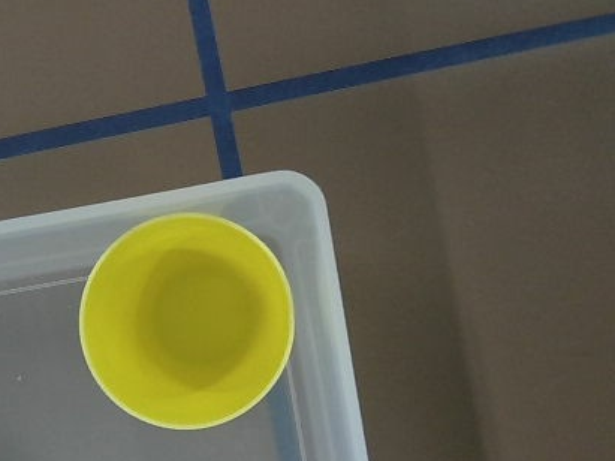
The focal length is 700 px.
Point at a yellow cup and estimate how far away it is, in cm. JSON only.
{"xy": [186, 316], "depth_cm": 30.7}
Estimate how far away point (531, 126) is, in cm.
33.4
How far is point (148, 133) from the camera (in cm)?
33.6
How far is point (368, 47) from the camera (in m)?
0.336
